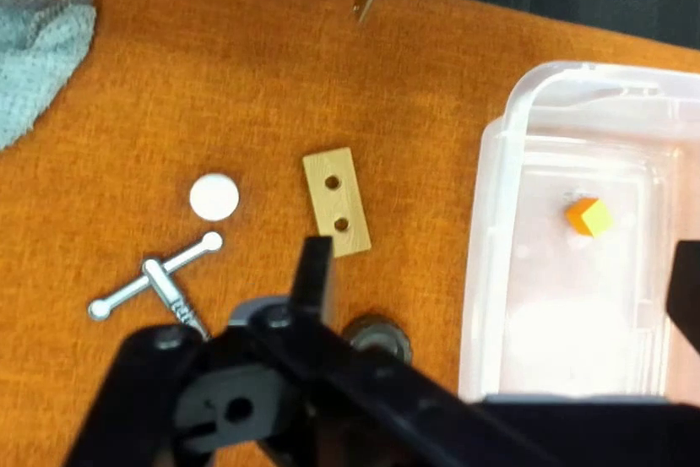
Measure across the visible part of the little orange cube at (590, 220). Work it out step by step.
Real size ~ 3.5 cm
Edge pixels: (577, 200), (600, 235)
Apparent size = sqrt((600 - 577)**2 + (235 - 200)**2) = 42 px
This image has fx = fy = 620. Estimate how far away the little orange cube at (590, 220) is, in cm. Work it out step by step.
Depth = focal length * real size / apparent size = 620 * 3.5 / 42 = 51.7 cm
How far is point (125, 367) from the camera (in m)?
0.10
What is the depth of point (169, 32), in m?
0.49
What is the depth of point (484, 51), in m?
0.56
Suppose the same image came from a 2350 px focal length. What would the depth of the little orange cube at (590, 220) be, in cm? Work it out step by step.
Depth = focal length * real size / apparent size = 2350 * 3.5 / 42 = 195.8 cm
